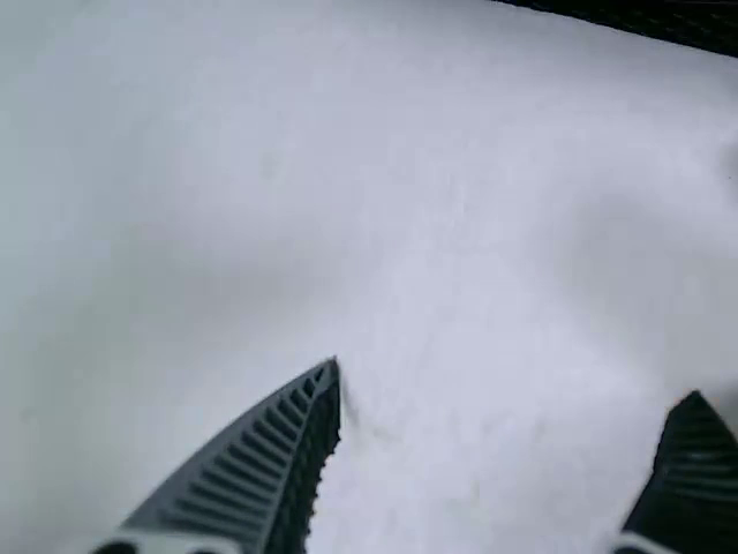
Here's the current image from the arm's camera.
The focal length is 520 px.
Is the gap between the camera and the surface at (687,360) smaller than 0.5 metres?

yes

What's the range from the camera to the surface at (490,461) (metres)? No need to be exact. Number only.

0.23

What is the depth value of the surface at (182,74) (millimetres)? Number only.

278

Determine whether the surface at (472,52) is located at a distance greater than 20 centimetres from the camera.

yes

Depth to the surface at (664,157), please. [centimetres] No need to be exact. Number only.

26

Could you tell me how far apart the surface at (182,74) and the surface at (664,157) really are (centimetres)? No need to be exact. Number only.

25

